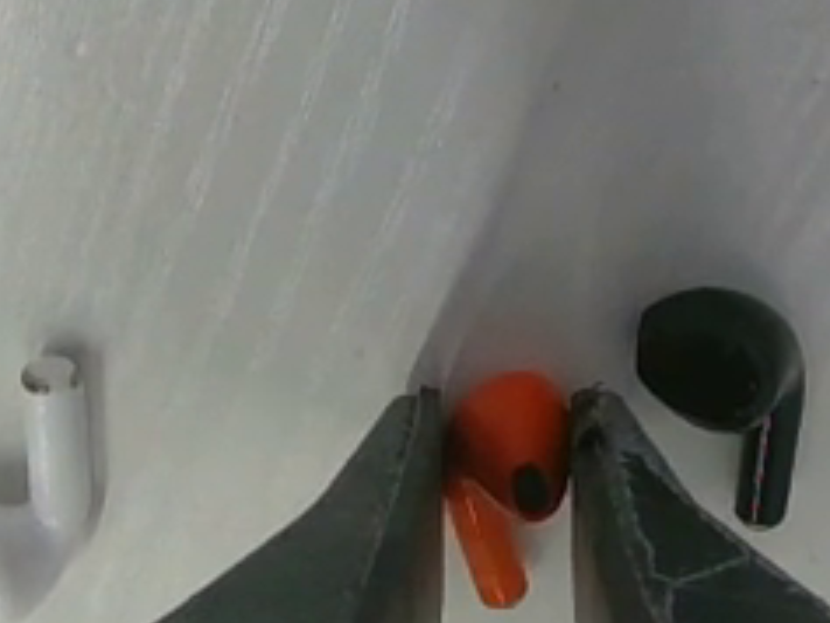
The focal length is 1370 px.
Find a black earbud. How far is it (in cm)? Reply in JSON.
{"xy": [716, 348], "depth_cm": 14.0}
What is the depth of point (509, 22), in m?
0.130
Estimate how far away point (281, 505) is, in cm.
15.5
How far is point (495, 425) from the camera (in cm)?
14.7
